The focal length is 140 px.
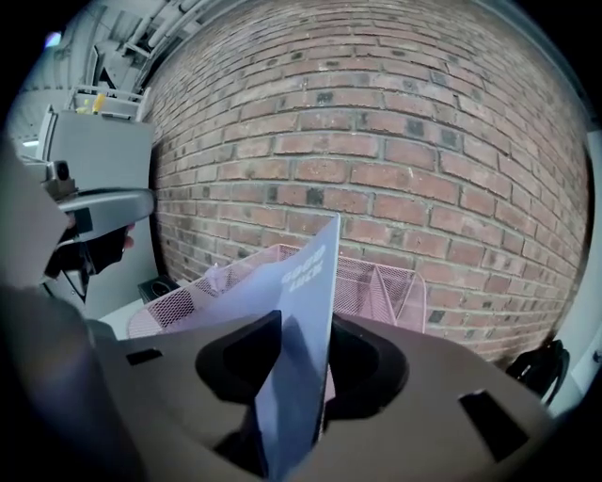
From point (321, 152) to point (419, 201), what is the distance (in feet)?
0.74

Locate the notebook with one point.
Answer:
[298, 282]

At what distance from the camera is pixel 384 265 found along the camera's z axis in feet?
0.92

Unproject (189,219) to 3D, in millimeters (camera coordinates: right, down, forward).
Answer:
(-442, -84, 464)

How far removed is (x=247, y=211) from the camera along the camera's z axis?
36.3 cm

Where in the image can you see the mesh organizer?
(376,281)

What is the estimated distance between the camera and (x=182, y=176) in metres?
0.44

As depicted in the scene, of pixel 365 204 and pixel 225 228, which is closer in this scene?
pixel 365 204

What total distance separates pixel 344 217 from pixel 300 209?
0.10m

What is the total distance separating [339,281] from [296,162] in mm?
290

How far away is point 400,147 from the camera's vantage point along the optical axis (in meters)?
0.22

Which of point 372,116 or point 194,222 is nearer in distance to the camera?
point 372,116

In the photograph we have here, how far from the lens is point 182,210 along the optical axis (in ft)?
1.55

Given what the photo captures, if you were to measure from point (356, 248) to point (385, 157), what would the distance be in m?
0.20

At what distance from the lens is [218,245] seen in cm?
43.2

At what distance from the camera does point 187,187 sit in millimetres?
434

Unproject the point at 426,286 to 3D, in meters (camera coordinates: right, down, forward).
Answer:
(0.285, 0.105, 0.259)

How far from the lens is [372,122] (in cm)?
22.5

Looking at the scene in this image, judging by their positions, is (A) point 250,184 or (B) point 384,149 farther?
(A) point 250,184
